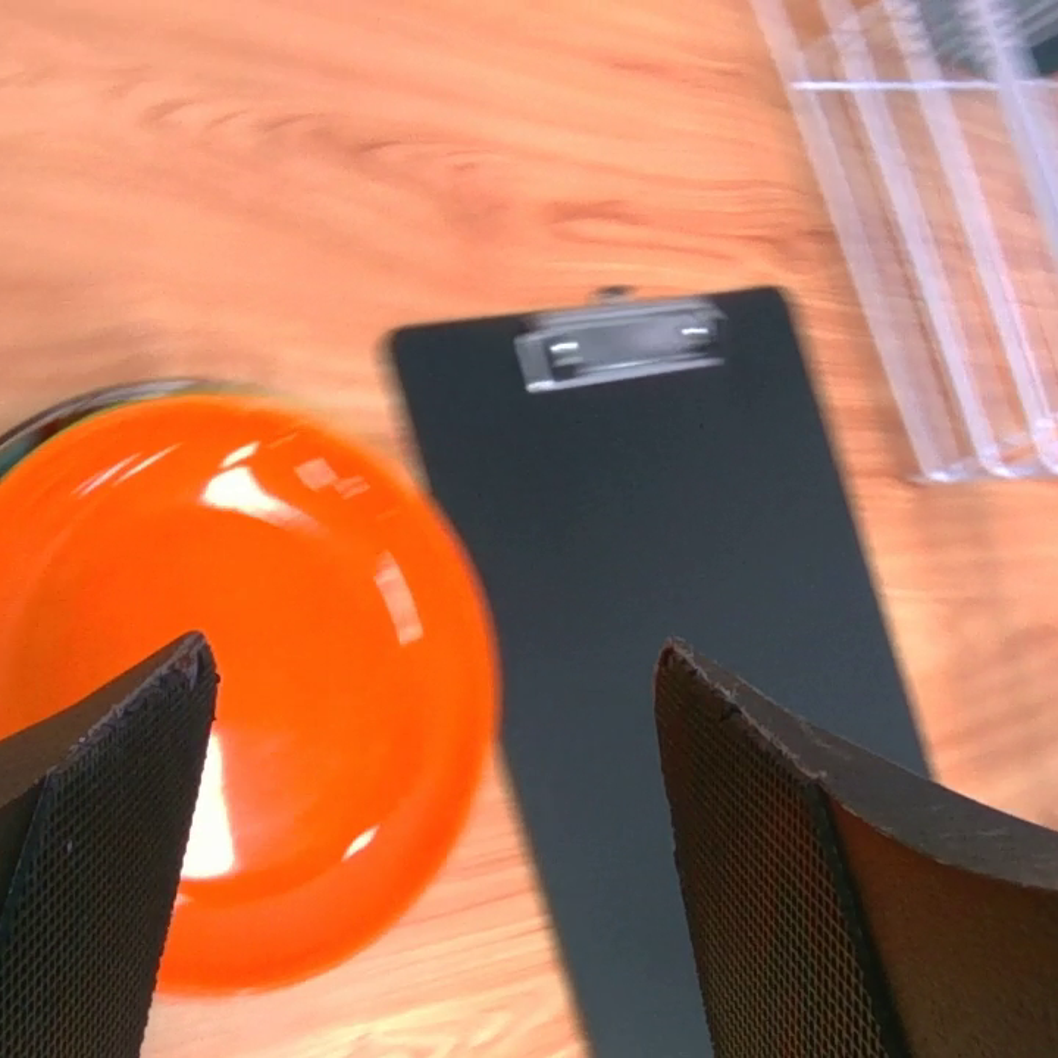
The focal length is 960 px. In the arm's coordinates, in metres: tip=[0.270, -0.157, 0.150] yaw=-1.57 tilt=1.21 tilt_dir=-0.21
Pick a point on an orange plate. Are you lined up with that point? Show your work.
Orange plate: pixel (197, 512)
Where the gripper would land if lowered straight down: (189, 723)
Error right in the picture ≈ -0.007 m
Error up in the picture ≈ 0.056 m
Picture right, in the arm's axes = (cos(yaw), sin(yaw)) = (cos(-1.57), sin(-1.57)) = (0.001, -1.000)
Picture up, in the arm's axes = (-sin(yaw), cos(yaw)) = (1.000, 0.001)
Move = error right · picture right + error up · picture up = -0.007 · (0.001, -1.000) + 0.056 · (1.000, 0.001) = (0.056, 0.007) m
Target = tip + move = (0.270, -0.157) + (0.056, 0.007) = (0.326, -0.150) m
Length of the move = √(0.056² + 0.007²) = 0.056 m
Lined up (within 0.02 m)? 0.056 ≥ 0.02, so no
